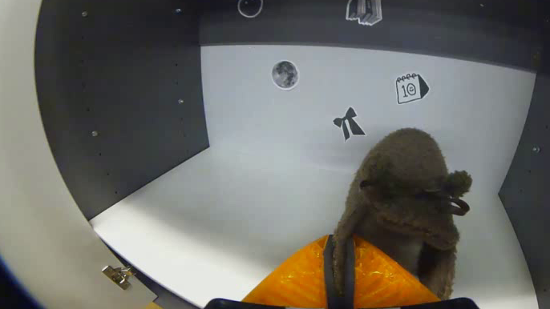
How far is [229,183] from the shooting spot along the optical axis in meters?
0.373

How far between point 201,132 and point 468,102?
42.7 cm

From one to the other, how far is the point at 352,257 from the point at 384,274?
0.83 inches

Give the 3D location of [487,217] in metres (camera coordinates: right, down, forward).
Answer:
(0.263, 0.104, 0.236)

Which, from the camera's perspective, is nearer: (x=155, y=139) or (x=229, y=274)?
(x=229, y=274)

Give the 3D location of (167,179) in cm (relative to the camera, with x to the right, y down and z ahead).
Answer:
(-17.2, 4.8, 38.2)

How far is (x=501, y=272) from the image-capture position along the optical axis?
0.156 metres

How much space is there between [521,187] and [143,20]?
550 mm

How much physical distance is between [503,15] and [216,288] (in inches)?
17.82

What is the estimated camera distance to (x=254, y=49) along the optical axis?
0.343m

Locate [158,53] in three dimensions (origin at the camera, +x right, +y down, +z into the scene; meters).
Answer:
(-0.178, -0.154, 0.317)

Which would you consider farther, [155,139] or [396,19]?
[155,139]

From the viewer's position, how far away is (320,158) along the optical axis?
15.03 inches

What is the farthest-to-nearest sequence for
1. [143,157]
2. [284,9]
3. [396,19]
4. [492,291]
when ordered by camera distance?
1. [143,157]
2. [284,9]
3. [396,19]
4. [492,291]

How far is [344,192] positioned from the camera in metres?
0.334

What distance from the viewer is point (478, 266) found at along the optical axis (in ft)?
0.579

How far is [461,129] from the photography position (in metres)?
0.261

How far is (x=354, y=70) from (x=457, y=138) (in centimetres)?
17.1

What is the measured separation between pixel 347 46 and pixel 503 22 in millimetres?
205

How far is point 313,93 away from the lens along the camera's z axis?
33.5 cm

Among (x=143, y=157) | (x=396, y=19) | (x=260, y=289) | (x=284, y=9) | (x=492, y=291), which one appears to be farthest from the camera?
(x=143, y=157)

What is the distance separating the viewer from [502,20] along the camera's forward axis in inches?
6.57

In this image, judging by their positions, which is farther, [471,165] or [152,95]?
[152,95]
